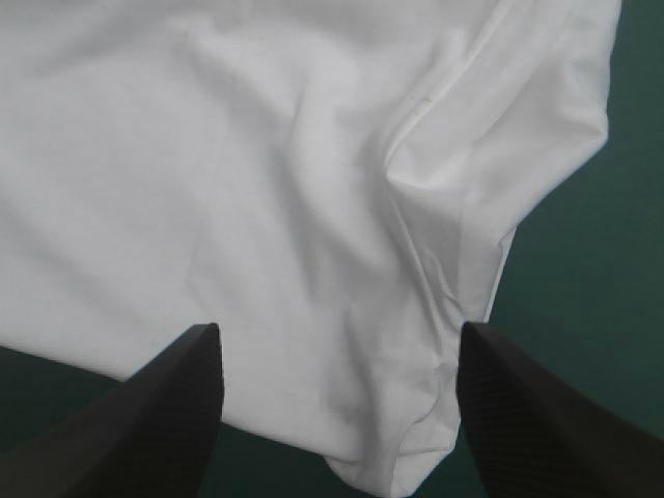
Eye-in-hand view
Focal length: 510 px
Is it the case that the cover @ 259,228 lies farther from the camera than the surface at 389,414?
Yes.

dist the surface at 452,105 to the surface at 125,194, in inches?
7

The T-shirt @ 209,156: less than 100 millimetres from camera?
No.

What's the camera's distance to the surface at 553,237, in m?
0.24

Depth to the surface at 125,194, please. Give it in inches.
11

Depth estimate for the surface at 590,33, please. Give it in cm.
24

